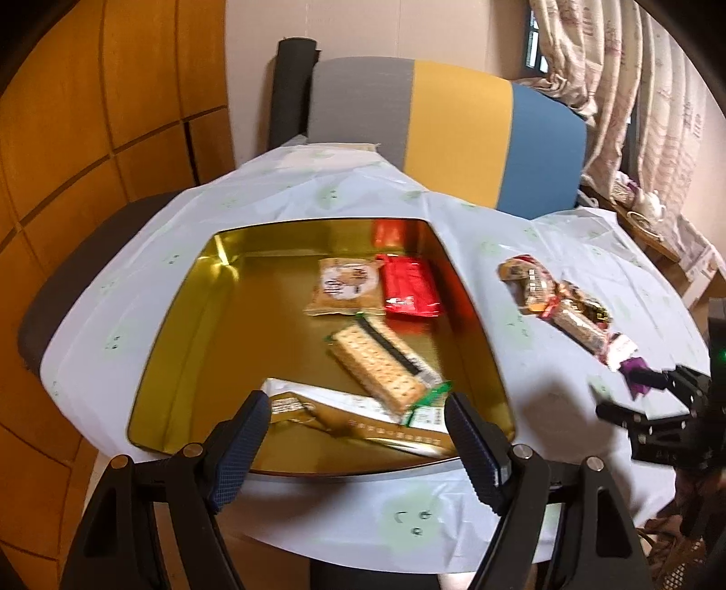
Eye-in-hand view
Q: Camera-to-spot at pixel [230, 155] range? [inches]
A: 46.5
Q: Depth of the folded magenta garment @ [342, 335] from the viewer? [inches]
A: Not visible
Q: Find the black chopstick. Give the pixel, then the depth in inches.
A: Not in view
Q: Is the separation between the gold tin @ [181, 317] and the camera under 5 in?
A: No
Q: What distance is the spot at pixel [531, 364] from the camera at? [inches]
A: 9.8
